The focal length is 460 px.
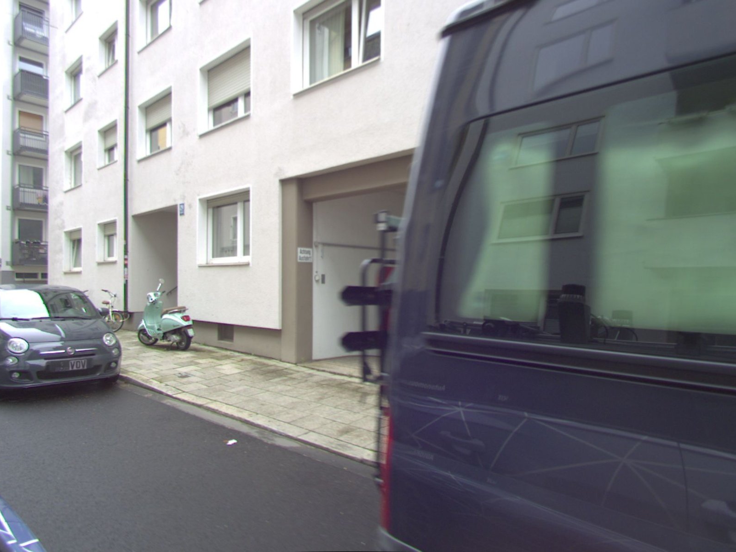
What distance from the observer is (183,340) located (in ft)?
29.4

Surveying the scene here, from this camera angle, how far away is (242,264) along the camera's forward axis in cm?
922

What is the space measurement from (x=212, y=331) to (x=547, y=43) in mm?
9449

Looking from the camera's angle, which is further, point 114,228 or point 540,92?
point 114,228

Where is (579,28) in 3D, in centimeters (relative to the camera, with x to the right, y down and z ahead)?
(51, -58, 113)

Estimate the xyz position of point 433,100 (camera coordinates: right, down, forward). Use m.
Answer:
(0.19, -0.51, 1.37)

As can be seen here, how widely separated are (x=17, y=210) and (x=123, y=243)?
14969 millimetres

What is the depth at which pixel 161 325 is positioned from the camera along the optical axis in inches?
385

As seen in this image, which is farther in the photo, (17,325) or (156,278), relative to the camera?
(156,278)

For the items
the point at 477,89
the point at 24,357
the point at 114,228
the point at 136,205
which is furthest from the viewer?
the point at 114,228

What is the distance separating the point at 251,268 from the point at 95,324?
2.80m

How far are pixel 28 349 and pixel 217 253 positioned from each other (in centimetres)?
487

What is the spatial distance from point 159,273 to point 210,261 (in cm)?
381

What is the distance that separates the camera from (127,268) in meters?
12.4

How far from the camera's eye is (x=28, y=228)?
1083 inches

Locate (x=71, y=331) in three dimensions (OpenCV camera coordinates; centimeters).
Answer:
(-409, 74, 620)

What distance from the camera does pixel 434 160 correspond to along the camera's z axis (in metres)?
1.32

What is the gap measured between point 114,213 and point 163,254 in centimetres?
193

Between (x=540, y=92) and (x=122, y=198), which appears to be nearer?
(x=540, y=92)

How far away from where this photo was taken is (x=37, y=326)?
611cm

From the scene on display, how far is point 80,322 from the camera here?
6.59 metres

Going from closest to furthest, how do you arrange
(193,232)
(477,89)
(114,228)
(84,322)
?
1. (477,89)
2. (84,322)
3. (193,232)
4. (114,228)

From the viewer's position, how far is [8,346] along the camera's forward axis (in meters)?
5.79
